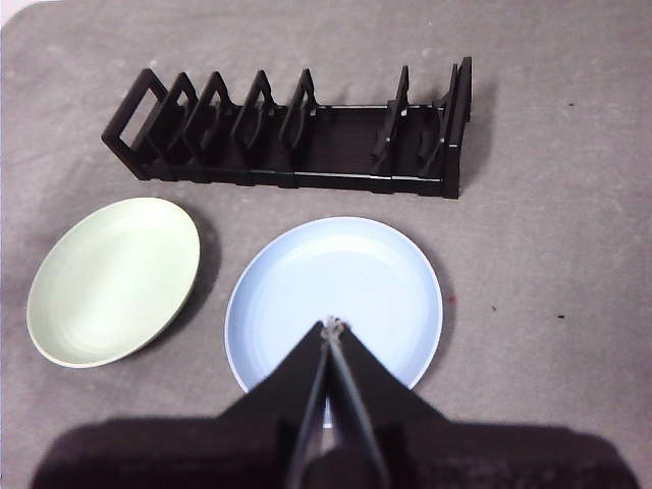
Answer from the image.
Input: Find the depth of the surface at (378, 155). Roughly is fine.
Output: Somewhere near 50 centimetres.
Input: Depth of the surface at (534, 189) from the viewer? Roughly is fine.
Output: The depth is 46 centimetres.
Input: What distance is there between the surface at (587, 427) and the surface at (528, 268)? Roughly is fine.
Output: Around 14 centimetres, point to point.
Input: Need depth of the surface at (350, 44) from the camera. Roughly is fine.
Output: Around 64 centimetres.
